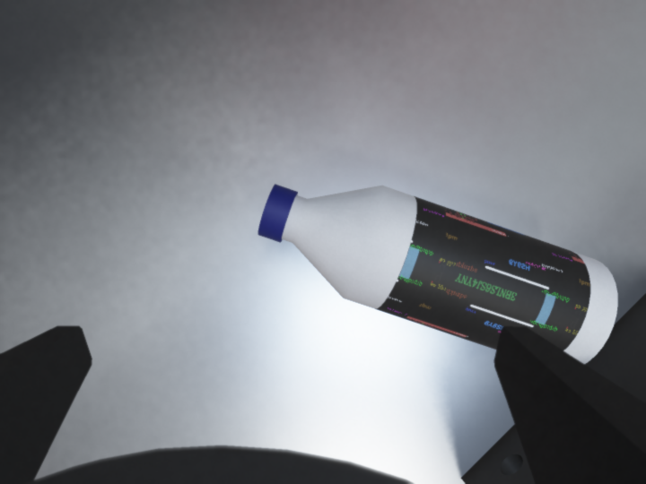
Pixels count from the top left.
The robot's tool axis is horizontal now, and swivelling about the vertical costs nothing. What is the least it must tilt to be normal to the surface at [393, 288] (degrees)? roughly 49 deg
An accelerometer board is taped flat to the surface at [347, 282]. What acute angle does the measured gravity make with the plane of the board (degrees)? roughly 30 deg
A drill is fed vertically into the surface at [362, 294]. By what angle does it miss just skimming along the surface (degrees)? roughly 29 deg
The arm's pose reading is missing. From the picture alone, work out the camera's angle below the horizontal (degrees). roughly 81 deg
